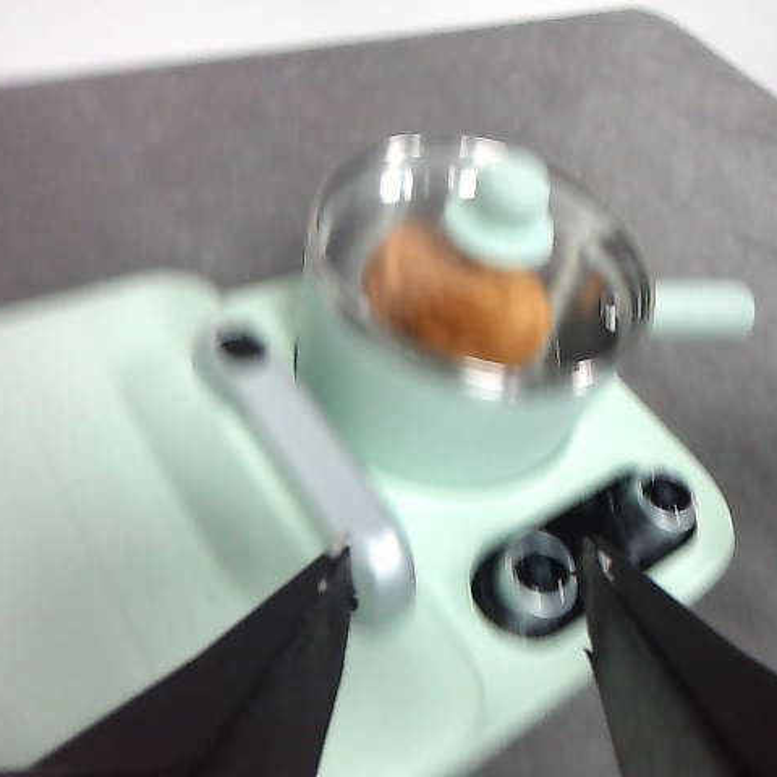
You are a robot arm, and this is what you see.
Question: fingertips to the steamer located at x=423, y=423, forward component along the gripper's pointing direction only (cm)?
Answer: 17.7 centimetres

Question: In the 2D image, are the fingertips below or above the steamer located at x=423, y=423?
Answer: Below

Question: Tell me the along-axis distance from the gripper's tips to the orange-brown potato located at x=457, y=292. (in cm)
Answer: 21.4 centimetres

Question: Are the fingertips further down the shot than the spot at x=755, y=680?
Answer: No

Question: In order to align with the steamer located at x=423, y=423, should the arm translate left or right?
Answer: Left

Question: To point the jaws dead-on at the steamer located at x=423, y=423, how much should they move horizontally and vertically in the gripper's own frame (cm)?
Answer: 2.0 centimetres to the left and 4.9 centimetres down

